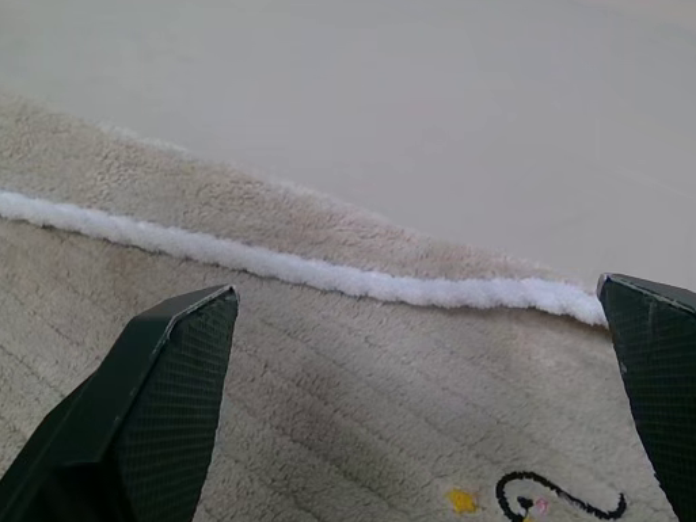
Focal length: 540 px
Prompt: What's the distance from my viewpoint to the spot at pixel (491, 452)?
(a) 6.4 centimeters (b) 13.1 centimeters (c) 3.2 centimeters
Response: (b)

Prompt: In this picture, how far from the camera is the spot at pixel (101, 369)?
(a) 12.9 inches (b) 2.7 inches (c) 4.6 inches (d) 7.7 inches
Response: (b)

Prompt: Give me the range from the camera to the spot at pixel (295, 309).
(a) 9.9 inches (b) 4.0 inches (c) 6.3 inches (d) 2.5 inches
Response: (c)

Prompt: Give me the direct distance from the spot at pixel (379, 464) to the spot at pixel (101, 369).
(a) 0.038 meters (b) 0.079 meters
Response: (b)

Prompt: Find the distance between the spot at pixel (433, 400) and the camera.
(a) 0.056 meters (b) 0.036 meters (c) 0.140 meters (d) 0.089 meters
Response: (c)

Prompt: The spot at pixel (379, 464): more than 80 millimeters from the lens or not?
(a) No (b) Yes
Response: (b)

